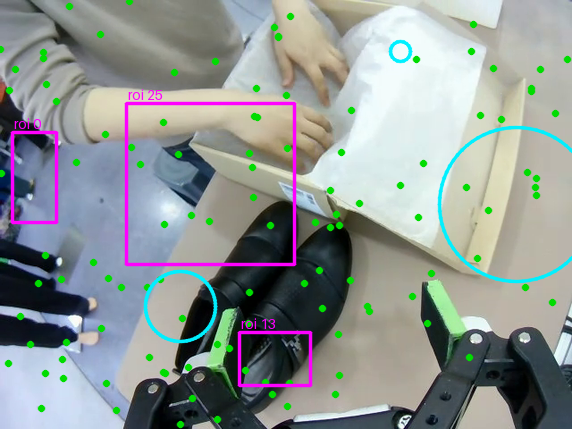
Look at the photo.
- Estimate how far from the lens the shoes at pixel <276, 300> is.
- 37.6cm
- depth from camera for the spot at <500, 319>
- 34.7cm
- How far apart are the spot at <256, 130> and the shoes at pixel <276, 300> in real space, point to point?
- 20.6cm
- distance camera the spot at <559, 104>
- 39.4cm
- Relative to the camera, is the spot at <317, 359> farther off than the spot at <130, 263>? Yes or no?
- No
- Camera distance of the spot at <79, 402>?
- 144.8cm
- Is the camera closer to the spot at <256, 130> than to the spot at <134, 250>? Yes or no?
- Yes
